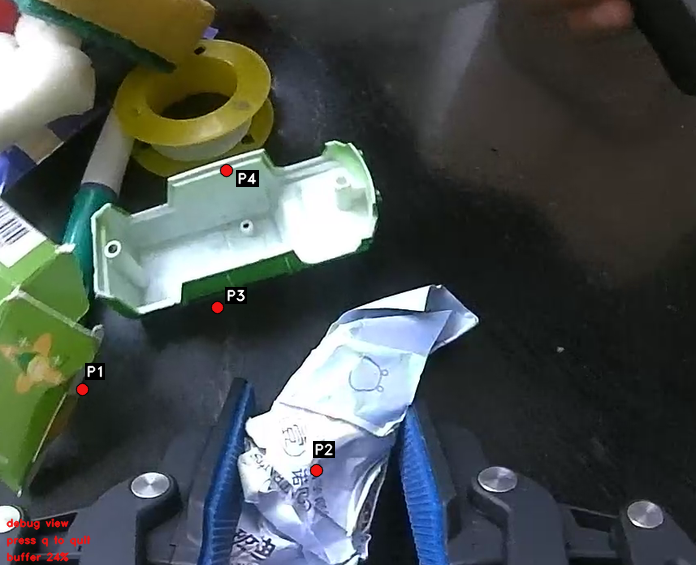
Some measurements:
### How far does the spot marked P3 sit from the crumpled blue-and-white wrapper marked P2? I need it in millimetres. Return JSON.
{"answer_mm": 69}

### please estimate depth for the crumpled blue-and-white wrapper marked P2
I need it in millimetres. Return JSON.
{"answer_mm": 91}

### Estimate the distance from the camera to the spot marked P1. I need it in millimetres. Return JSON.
{"answer_mm": 129}

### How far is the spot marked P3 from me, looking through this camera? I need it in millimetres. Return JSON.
{"answer_mm": 144}

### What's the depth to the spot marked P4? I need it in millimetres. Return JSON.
{"answer_mm": 128}

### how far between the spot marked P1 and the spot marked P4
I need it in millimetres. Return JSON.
{"answer_mm": 76}

